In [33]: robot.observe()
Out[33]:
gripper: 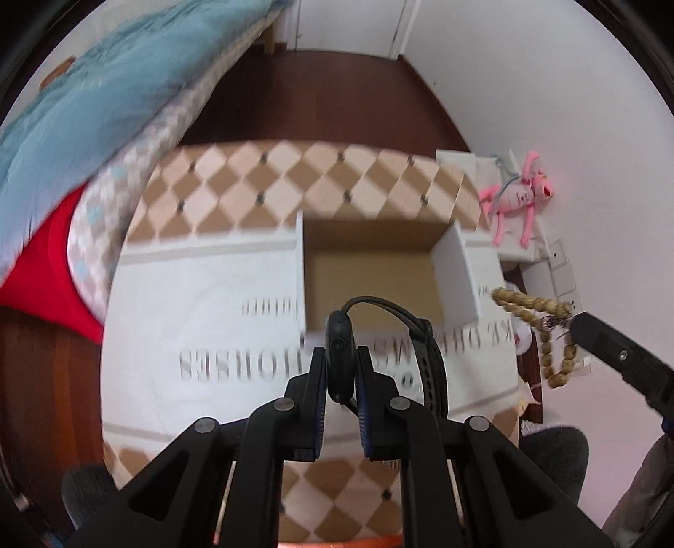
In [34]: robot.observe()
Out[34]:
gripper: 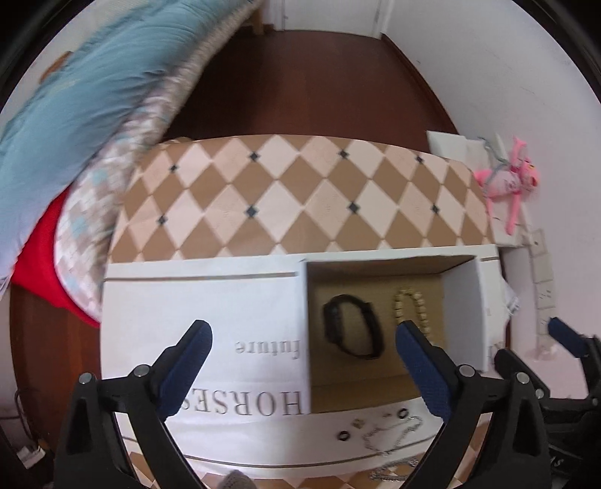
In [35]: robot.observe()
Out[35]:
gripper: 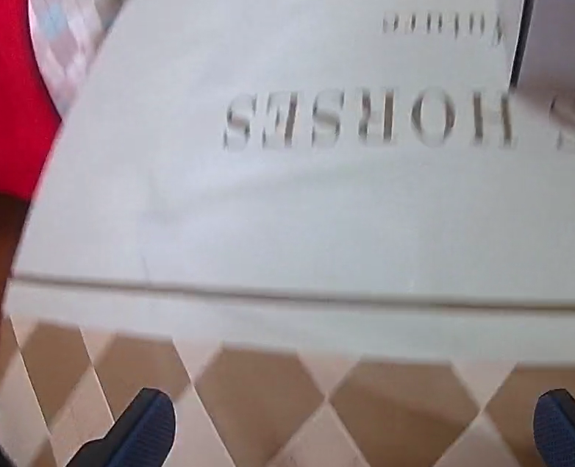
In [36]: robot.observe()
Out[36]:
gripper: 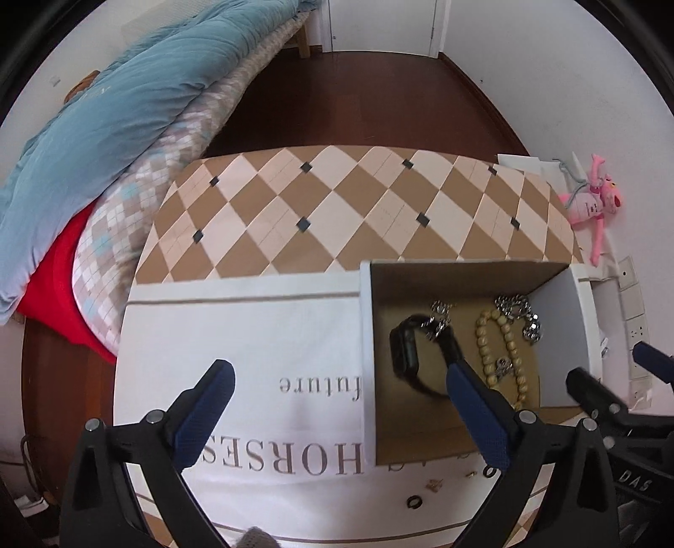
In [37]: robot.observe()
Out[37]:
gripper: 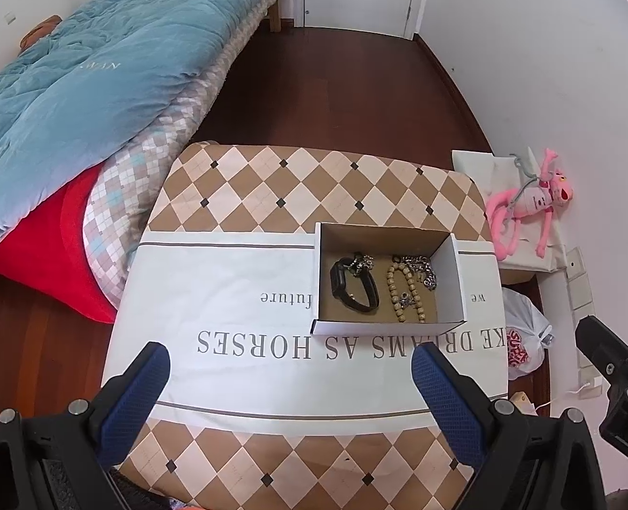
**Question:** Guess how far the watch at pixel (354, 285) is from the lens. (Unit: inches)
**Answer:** about 15.3in

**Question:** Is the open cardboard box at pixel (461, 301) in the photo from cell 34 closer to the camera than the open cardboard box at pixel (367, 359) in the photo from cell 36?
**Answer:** no

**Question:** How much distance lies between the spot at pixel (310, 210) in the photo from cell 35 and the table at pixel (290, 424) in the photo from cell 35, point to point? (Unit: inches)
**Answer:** about 3.6in

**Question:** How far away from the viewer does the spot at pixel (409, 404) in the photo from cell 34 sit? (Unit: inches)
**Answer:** about 8.0in

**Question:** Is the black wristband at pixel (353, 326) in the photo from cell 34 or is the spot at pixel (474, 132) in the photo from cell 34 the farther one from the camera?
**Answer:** the spot at pixel (474, 132) in the photo from cell 34

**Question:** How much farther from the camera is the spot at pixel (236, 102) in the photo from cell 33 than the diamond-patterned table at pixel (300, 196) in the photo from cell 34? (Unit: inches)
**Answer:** 30.7in

